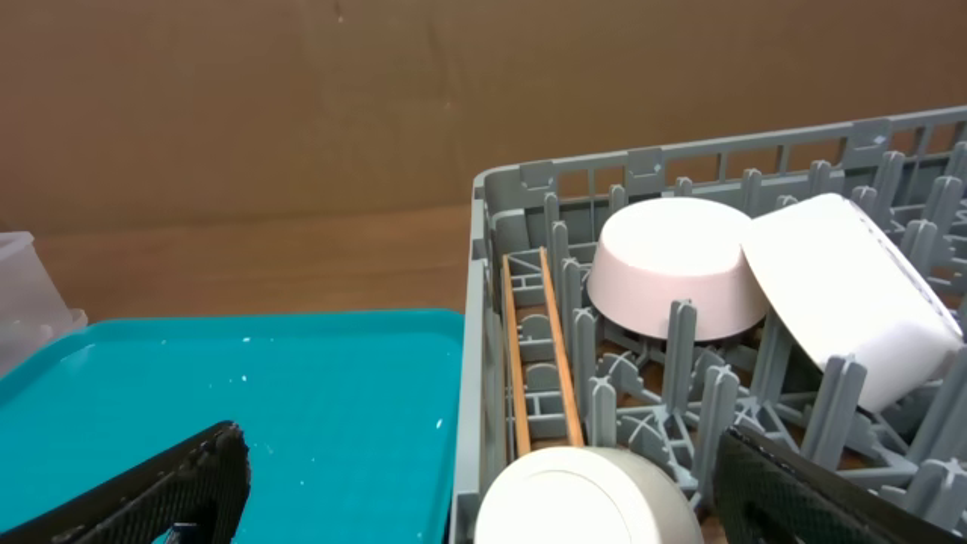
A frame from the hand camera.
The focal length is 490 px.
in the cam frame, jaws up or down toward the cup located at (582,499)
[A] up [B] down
B
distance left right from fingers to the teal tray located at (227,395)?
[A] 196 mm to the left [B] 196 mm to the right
A
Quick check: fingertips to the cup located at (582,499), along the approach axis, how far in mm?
29 mm
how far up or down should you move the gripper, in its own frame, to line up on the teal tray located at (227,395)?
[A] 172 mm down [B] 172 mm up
A
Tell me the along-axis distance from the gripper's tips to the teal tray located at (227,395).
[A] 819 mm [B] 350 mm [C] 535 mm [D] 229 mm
D
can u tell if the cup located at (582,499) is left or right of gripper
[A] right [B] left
A
